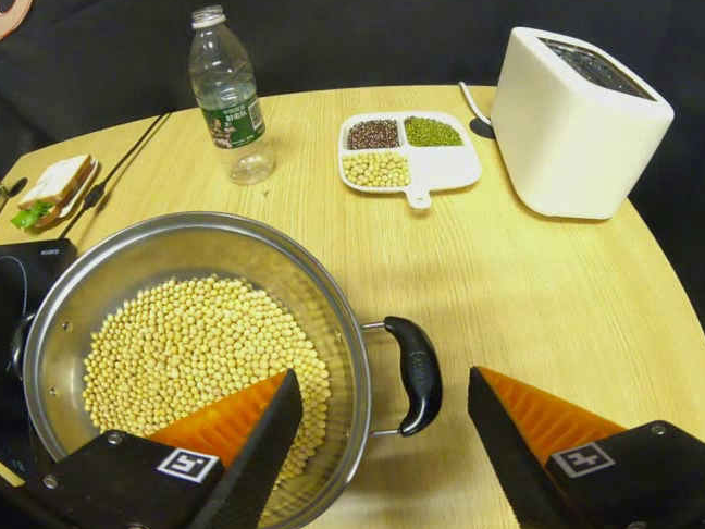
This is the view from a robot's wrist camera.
the spot at pixel [483, 242] distance from viewpoint: 30.3 cm
the spot at pixel [460, 164] distance from viewpoint: 34.2 cm
the spot at pixel [334, 171] distance from viewpoint: 37.6 cm
